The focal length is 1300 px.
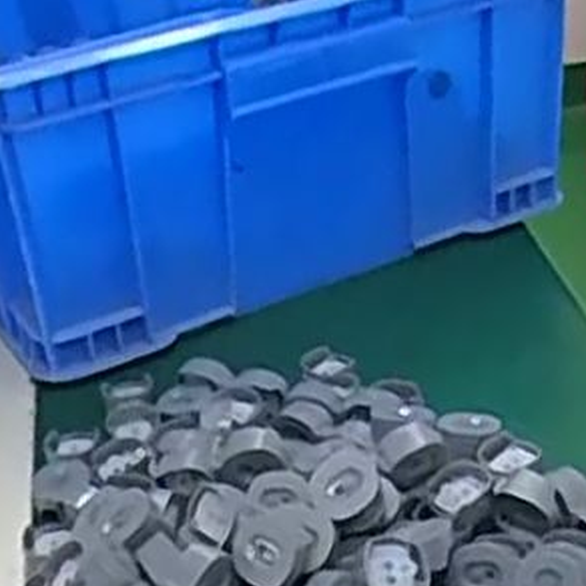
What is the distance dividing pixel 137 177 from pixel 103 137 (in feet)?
0.092

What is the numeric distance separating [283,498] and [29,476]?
0.142 m

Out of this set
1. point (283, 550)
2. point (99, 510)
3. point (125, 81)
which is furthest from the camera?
point (125, 81)

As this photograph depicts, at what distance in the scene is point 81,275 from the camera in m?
0.666

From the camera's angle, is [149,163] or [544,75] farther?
[544,75]

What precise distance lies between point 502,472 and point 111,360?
234 millimetres

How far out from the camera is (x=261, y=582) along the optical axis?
481 mm

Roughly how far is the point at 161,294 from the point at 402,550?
252mm

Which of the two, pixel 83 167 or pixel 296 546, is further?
pixel 83 167

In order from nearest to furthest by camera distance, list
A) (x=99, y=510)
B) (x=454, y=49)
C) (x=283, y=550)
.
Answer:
(x=283, y=550), (x=99, y=510), (x=454, y=49)

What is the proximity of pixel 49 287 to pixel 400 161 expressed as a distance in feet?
0.674

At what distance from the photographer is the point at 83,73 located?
60.8 centimetres

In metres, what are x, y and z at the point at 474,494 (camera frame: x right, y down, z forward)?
(0.076, 0.084, 0.536)

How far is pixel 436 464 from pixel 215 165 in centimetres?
21.1

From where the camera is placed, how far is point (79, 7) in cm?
105.0

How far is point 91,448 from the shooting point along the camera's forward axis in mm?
609

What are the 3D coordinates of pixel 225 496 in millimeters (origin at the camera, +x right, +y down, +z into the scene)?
(-26, 78, 499)

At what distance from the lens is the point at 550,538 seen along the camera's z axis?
52.1 cm

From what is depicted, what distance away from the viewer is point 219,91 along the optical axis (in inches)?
25.55

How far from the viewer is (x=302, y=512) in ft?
1.622

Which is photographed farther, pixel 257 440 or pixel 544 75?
pixel 544 75

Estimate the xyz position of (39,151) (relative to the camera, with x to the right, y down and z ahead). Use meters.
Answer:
(-0.119, -0.066, 0.623)

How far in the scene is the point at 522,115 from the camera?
76.1 centimetres
